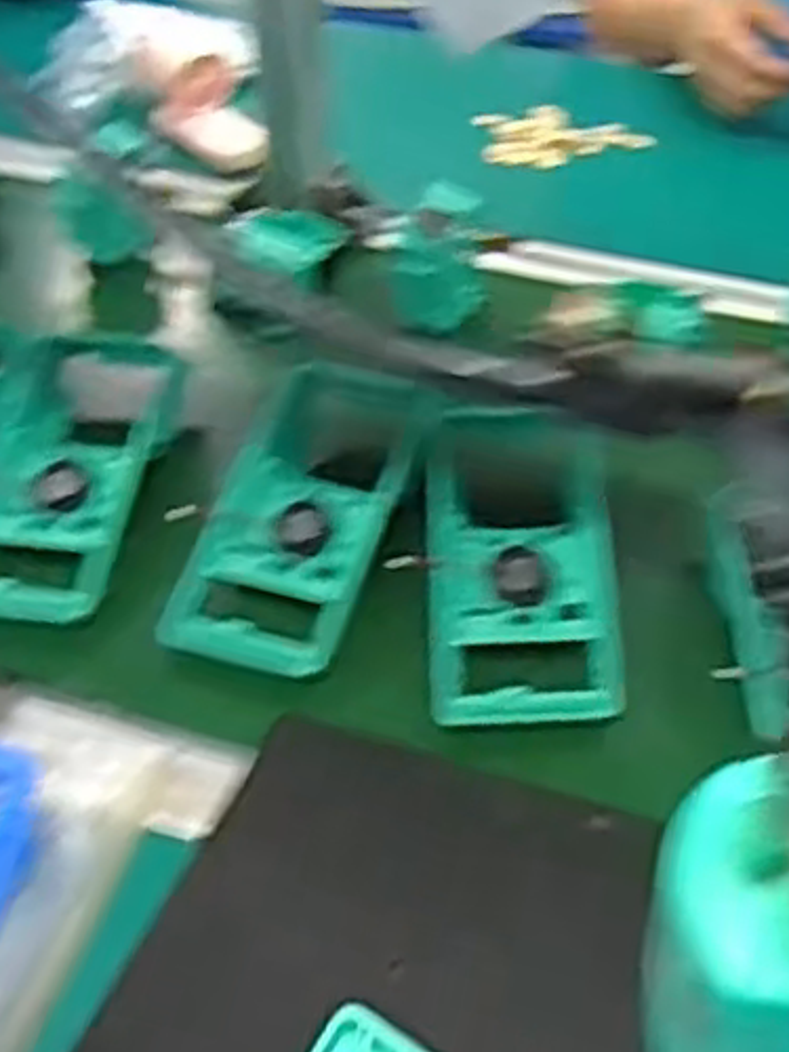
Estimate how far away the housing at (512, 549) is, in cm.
66.3
